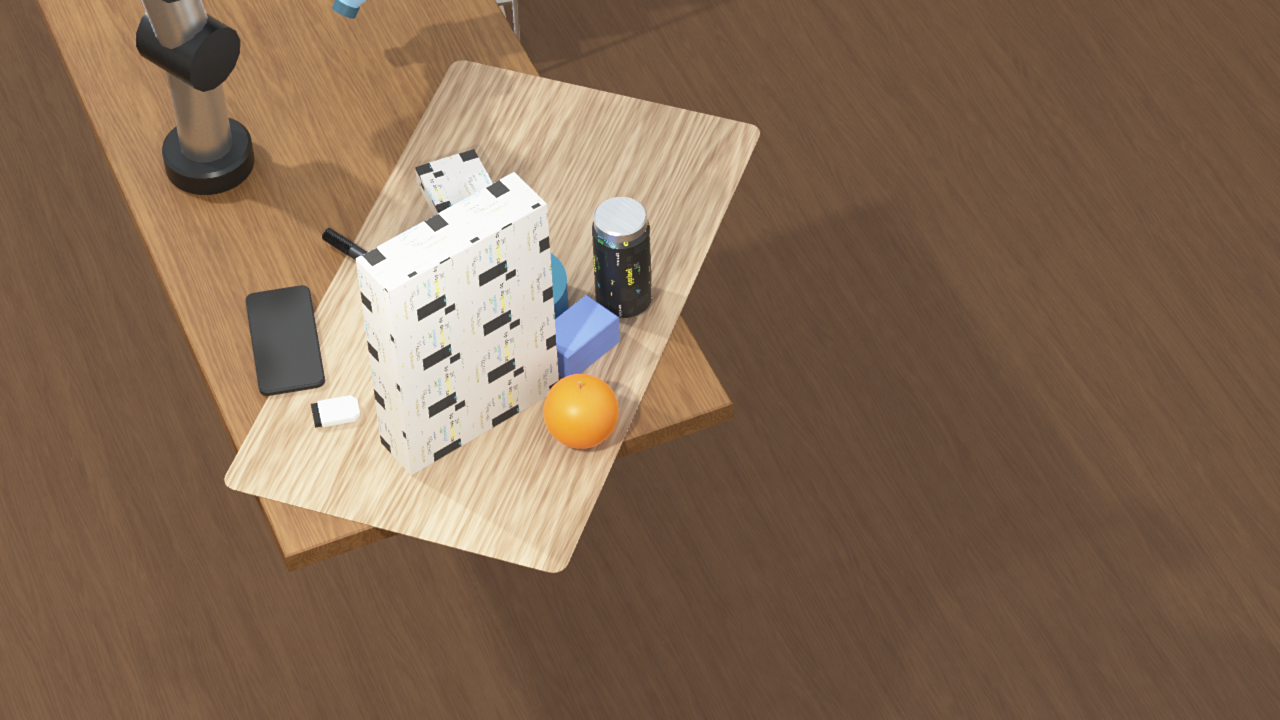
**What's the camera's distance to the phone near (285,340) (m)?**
Roughly 3.40 m

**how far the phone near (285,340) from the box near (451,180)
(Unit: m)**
Roughly 0.28 m

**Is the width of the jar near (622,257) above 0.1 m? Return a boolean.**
False

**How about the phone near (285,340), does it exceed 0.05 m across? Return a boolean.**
True

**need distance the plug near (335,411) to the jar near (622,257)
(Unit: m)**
Roughly 0.35 m

